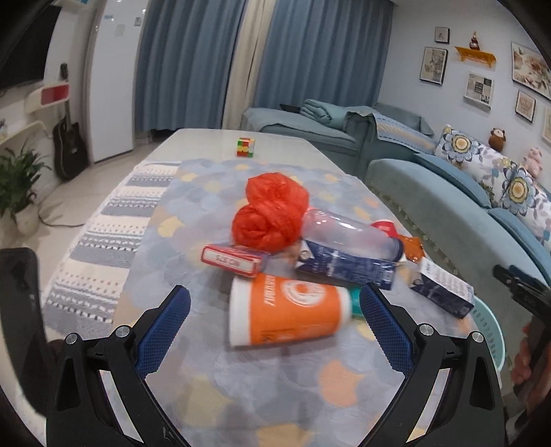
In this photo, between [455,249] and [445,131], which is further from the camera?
[445,131]

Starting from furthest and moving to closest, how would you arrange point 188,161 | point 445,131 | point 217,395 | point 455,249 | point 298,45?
1. point 298,45
2. point 445,131
3. point 455,249
4. point 188,161
5. point 217,395

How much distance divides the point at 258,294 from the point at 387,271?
0.162 m

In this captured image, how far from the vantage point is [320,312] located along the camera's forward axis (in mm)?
183

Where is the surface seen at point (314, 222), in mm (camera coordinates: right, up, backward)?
(46, 6, -249)

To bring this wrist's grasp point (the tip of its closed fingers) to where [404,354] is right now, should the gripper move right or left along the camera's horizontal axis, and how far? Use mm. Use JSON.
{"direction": "right", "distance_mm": 49}

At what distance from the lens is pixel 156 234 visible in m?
0.290

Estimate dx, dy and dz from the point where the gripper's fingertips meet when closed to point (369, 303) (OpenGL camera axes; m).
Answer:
(0.048, -0.004, 0.035)

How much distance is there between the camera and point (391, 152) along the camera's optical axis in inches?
45.72

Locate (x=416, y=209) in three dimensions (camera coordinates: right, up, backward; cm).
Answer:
(70.7, 9.1, -89.1)

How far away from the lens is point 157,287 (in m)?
0.218

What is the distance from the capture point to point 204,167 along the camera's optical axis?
51.2 centimetres

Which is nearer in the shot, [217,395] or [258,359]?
[217,395]

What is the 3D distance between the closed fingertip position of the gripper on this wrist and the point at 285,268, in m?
0.157

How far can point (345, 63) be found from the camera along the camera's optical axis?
1762 millimetres

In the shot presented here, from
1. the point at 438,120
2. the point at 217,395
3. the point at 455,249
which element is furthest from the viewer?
the point at 438,120

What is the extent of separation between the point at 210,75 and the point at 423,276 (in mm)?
2196

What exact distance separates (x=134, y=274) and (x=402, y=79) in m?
2.729

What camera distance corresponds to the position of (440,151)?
3.731 ft

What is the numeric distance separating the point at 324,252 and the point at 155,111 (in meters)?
2.249

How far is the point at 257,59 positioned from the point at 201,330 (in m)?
2.265

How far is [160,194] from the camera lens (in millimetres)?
389

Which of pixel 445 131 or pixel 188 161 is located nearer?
pixel 188 161

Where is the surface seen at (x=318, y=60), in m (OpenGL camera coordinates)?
(0.455, 1.788, -1.708)

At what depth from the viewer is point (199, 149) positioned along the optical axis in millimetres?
661

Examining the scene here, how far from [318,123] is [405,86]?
1.344 meters

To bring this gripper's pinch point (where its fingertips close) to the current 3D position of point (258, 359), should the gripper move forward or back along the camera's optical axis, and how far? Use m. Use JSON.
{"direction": "forward", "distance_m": 0.045}
